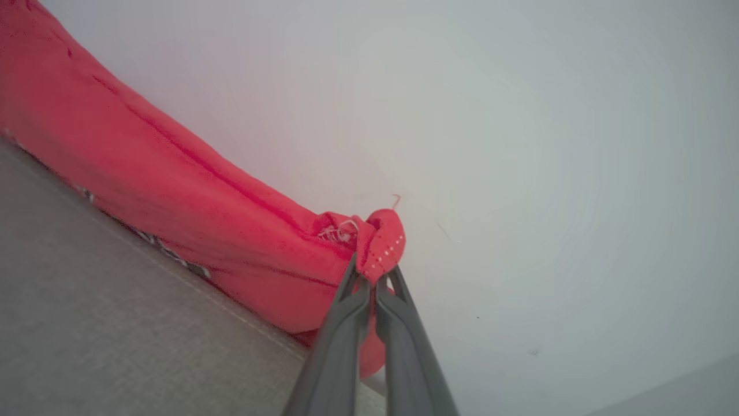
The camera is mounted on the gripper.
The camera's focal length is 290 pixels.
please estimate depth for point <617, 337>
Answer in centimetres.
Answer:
Estimated at 21.9 centimetres.
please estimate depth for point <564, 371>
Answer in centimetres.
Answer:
Estimated at 25.1 centimetres.
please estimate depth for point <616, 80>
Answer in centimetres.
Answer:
Estimated at 14.3 centimetres.
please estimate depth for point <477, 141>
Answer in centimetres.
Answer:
Estimated at 18.0 centimetres.
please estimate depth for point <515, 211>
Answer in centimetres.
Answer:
Estimated at 19.7 centimetres.
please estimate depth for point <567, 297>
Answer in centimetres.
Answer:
Estimated at 21.4 centimetres.
